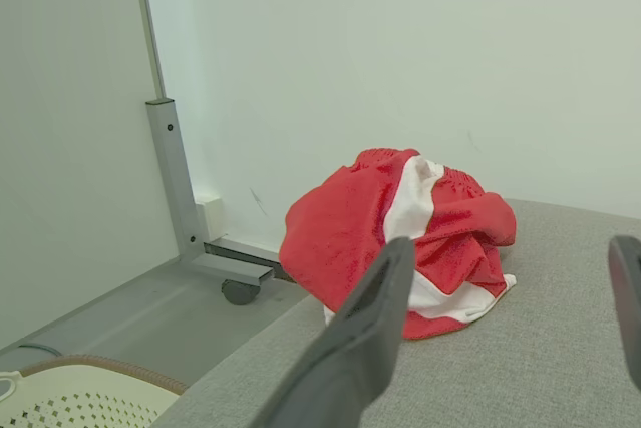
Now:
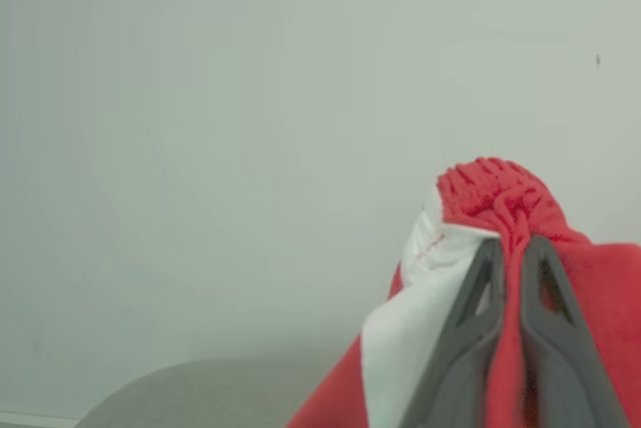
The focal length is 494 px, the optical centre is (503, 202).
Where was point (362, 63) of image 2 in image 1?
[602, 26]
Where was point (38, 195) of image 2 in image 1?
[397, 126]
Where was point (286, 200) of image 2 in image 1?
[544, 124]
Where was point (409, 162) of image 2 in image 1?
[629, 92]
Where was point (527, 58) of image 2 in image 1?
out of view
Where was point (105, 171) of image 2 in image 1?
[438, 108]
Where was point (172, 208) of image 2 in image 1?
[473, 132]
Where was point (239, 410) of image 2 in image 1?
[531, 212]
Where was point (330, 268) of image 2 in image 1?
[569, 173]
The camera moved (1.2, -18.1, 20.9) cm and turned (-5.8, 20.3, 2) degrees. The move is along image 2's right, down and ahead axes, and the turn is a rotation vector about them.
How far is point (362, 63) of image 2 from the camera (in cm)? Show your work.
Same point in image 1: (602, 26)
Lens distortion: small
With the camera's turn undone = (602, 26) rotated by (5.8, -20.3, -2) degrees = (418, -32)
Shift in y = -32 - 63 = -95 px
Pixels from centre = -32 - 202 = -234 px
Depth = (focal length * move down - pixels from centre * move ahead) / shift = (494 * (-18.1) - (-234) * 20.9) / (-95) = (-8941.4 - (-4890.6)) / (-95) = -4050.8 / (-95) = 42.6 cm
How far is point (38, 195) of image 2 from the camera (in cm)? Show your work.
Same point in image 1: (397, 126)
Lens distortion: too large to triangulate
Estimated depth ~ 46.5 cm
